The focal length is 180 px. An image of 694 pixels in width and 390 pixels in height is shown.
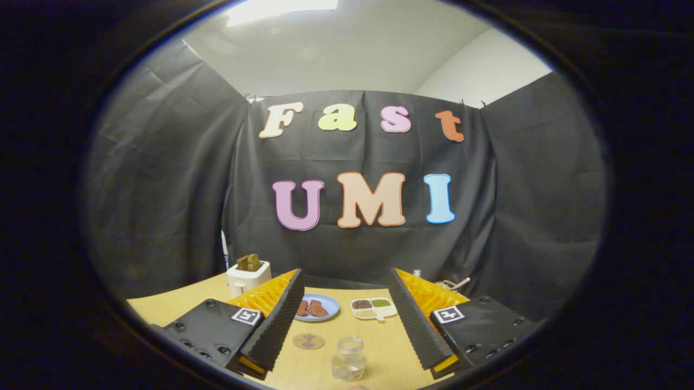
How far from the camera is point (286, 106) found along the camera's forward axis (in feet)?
3.193

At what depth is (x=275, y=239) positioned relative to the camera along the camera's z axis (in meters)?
0.869

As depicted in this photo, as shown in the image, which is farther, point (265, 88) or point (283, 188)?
point (265, 88)

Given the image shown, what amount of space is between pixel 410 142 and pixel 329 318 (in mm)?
1007

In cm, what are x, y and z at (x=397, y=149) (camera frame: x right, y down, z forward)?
(25.1, -32.2, 88.4)

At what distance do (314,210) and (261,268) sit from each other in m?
0.423

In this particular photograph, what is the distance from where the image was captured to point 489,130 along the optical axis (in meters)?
0.776

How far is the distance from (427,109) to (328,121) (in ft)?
2.076

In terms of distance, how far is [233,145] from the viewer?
954 millimetres

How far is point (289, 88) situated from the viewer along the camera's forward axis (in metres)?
1.510

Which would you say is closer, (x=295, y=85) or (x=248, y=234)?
(x=248, y=234)

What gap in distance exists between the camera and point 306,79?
1441mm

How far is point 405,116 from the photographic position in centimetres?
90.7

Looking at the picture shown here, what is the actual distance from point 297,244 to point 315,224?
0.504 feet

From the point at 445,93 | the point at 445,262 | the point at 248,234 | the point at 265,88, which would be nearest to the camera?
the point at 445,262

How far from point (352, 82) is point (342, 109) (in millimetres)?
1124

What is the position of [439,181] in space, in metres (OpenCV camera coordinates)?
(0.463, -0.120, 0.831)

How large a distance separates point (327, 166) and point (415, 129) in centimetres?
56.1

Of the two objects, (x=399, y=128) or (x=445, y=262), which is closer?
(x=445, y=262)

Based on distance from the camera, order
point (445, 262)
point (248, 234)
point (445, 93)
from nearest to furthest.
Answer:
point (445, 262) → point (248, 234) → point (445, 93)

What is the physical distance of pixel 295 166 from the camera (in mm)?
909

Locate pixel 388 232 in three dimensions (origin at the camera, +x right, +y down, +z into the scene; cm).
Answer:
(18.7, 17.1, 83.5)

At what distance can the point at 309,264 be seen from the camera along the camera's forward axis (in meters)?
0.847
